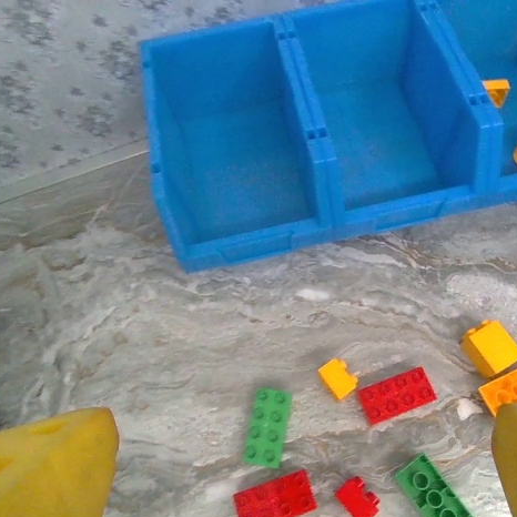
Could you estimate how far the green brick at (x=423, y=485) is from the fingertips of the gripper? Give it in mm. Write numbers in words.
Answer: Three hundred seventeen millimetres
